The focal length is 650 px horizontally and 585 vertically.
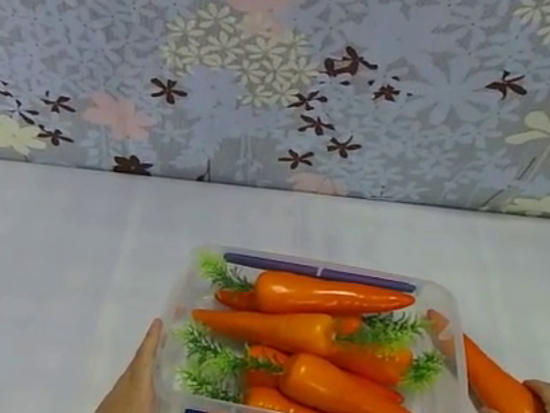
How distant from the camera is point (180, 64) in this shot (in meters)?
0.618

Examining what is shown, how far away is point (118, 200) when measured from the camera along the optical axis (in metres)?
0.768

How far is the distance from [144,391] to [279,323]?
141 mm

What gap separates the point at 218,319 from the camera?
0.634m

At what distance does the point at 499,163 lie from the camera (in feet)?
2.350

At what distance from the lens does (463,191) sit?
79.1 centimetres

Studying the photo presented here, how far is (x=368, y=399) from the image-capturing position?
579mm

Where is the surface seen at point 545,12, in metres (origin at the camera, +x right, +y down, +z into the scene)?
(0.225, -0.181, 0.552)

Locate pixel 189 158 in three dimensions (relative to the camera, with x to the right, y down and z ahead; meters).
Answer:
(-0.104, -0.065, 0.773)

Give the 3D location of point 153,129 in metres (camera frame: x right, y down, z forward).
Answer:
(-0.138, -0.097, 0.717)

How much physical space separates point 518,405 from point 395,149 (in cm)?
30.2

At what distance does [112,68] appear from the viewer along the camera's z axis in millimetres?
630

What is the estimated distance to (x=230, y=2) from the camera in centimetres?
54.8

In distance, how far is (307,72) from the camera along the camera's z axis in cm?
62.0
